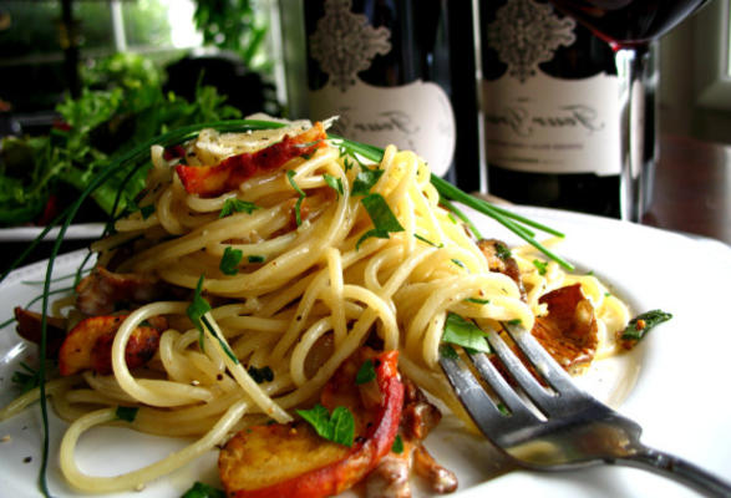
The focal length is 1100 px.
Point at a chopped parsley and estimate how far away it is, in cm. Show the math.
Position in the image: (198, 310)
Edges: (201, 275), (201, 350)
Apparent size = 350 - 275 = 75 px
Real size ≈ 2.3 cm
Depth = focal length × real size / apparent size = 1100 × 2.3 / 75 = 33.7 cm
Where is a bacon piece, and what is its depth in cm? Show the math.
Position in the image: (248, 163)
Edges: (184, 187), (326, 135)
Apparent size = √((326 - 184)² + (187 - 135)²) = 151 px
Real size ≈ 5.0 cm
Depth = focal length × real size / apparent size = 1100 × 5.0 / 151 = 36.4 cm
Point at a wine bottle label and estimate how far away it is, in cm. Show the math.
Position in the image: (394, 117)
Edges: (310, 96), (455, 133)
Apparent size = √((455 - 310)² + (133 - 96)²) = 150 px
Real size ≈ 7.9 cm
Depth = focal length × real size / apparent size = 1100 × 7.9 / 150 = 57.9 cm
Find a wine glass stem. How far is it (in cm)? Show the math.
Position in the image: (631, 130)
Edges: (631, 220), (633, 46)
Apparent size = √((633 - 631)² + (220 - 46)²) = 174 px
Real size ≈ 7.4 cm
Depth = focal length × real size / apparent size = 1100 × 7.4 / 174 = 46.8 cm
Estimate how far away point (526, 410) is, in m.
0.305
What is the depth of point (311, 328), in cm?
34.8
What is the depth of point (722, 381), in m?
0.316
